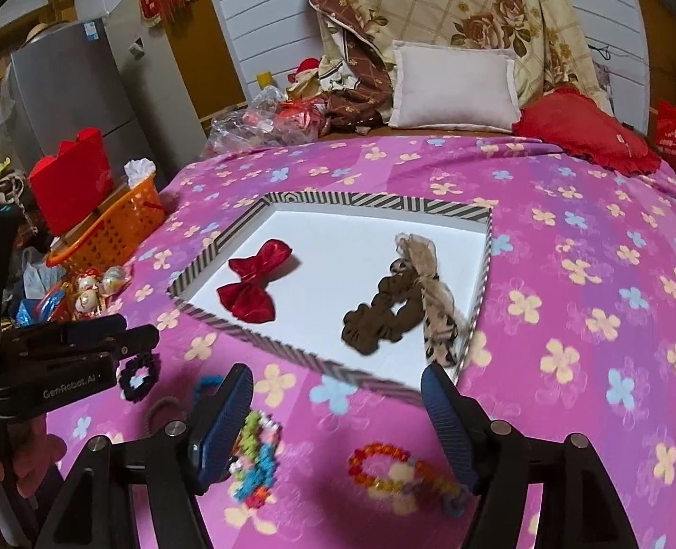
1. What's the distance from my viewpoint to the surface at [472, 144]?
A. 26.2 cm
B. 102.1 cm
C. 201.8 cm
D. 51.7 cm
D.
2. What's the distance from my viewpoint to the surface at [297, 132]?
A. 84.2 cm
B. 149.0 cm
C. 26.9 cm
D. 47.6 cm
A.
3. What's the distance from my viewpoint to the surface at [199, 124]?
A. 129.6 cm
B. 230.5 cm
A.
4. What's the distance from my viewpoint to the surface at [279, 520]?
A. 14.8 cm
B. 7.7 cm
A.
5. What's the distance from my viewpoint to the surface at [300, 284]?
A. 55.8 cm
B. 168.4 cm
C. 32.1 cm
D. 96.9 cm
C.
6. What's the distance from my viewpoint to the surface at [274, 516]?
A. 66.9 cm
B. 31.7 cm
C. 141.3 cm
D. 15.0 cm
D.
